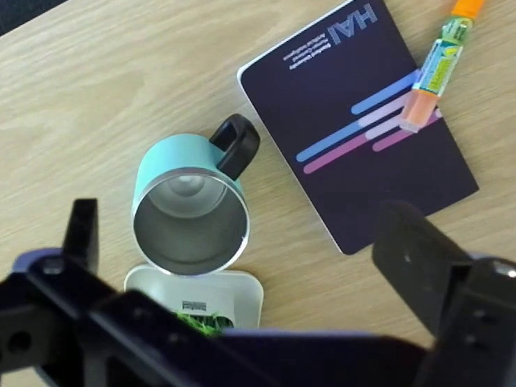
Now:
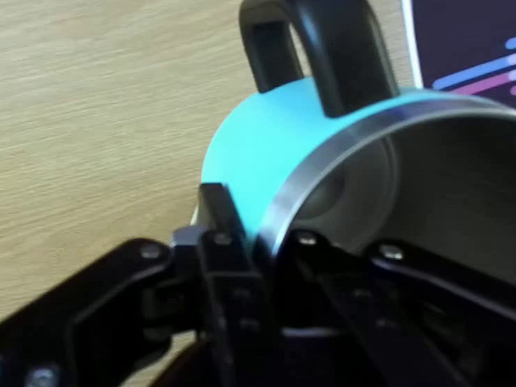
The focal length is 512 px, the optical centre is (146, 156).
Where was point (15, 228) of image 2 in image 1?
out of view
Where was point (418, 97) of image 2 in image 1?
moved
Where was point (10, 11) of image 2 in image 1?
out of view
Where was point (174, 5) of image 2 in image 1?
[57, 140]
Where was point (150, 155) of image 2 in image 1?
hidden
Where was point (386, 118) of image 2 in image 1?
moved
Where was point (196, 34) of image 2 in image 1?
[82, 158]
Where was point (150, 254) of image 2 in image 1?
on the gripper
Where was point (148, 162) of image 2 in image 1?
hidden
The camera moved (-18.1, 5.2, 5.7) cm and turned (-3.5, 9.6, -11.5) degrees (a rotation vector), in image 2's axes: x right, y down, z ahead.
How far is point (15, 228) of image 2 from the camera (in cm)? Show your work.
Same point in image 1: out of view, so can't triangulate
Depth ≈ 48.4 cm
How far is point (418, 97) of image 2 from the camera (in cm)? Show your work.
Same point in image 1: it moved, so can't triangulate
Depth ≈ 13.1 cm
